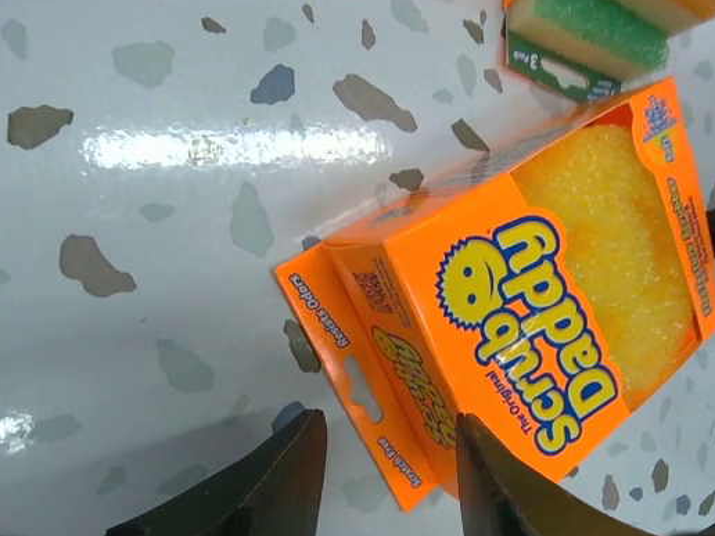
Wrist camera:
Question: With col = 1 - int(2 * x / width), which index would the orange smiley-sponge pack at (528, 294) get, column 0 or column 1?
Answer: column 0

Question: Which half of the photo, right or left, would you crop off to keep the orange smiley-sponge pack at (528, 294)?
Answer: left

